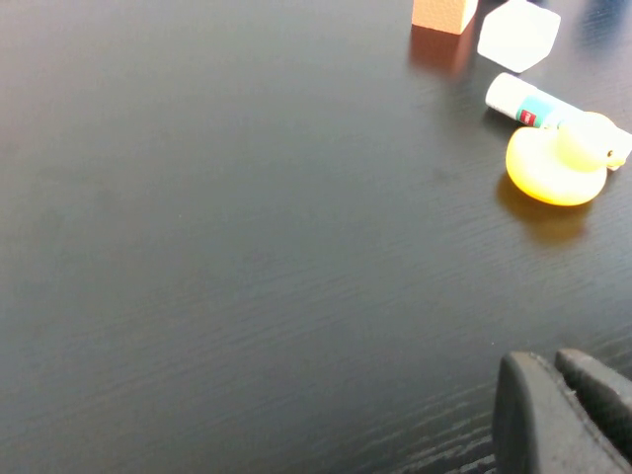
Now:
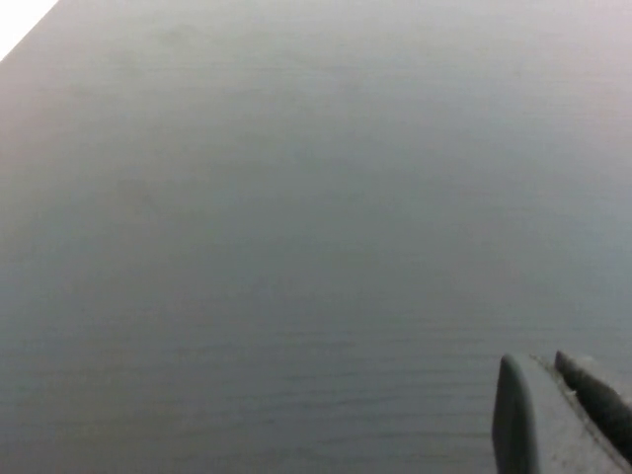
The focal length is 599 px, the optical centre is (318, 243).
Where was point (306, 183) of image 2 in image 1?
[95, 343]
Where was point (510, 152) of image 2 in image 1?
[250, 256]
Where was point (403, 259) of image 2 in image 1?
[184, 401]
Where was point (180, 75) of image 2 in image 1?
out of view
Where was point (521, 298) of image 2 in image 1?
[269, 410]
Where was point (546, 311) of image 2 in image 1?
[286, 416]
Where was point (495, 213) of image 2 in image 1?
[245, 329]
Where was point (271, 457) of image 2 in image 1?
out of view
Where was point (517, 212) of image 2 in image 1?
[261, 323]
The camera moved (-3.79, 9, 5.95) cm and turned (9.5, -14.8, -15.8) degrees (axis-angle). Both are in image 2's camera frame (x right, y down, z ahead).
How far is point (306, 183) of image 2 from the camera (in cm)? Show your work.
Same point in image 1: (95, 343)
Lens distortion: small
Corrected for the turn = (95, 343) rotated by (-9.5, 14.8, 15.8) degrees = (222, 395)
Parallax in y = 395 - 183 = 212 px
Pixels from centre = 395 - 243 = 152 px
Depth = (focal length * move down - pixels from centre * move ahead) / parallax = (599 * 9 - 152 * 5.95) / 212 = (5391 - 904.4) / 212 = 4486.6 / 212 = 21.2 cm
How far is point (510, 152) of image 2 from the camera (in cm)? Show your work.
Same point in image 1: (250, 256)
Lens distortion: small
Corrected for the turn = (250, 256) rotated by (-9.5, 14.8, 15.8) degrees = (389, 358)
Parallax in y = 358 - 152 = 206 px
Pixels from centre = 358 - 243 = 115 px
Depth = (focal length * move down - pixels from centre * move ahead) / parallax = (599 * 9 - 115 * 5.95) / 206 = (5391 - 684.25) / 206 = 4706.75 / 206 = 22.8 cm
